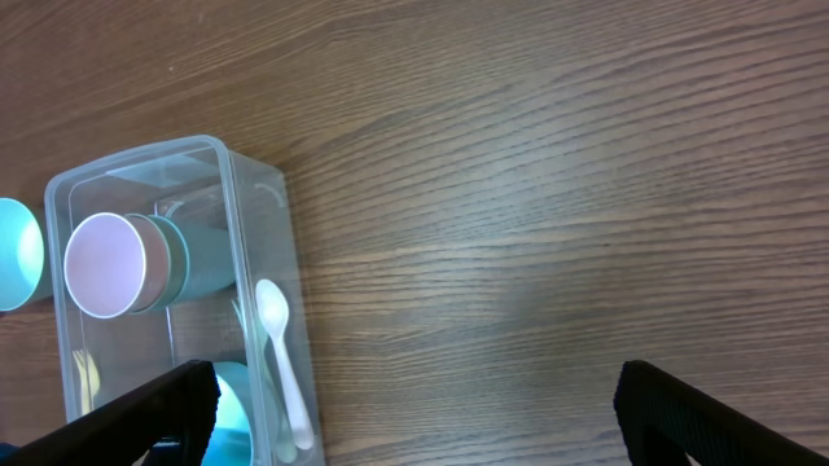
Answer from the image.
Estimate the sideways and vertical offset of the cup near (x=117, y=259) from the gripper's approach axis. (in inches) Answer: left 8.3 inches, down 2.7 inches
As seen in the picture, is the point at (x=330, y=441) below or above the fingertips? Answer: below
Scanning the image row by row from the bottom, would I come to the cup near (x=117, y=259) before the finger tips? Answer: no
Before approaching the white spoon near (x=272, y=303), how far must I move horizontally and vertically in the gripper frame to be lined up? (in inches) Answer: left 5.1 inches, down 5.9 inches
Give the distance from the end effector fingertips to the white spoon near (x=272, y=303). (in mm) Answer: 320 millimetres
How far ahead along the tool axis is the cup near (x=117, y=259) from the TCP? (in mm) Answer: 187 millimetres
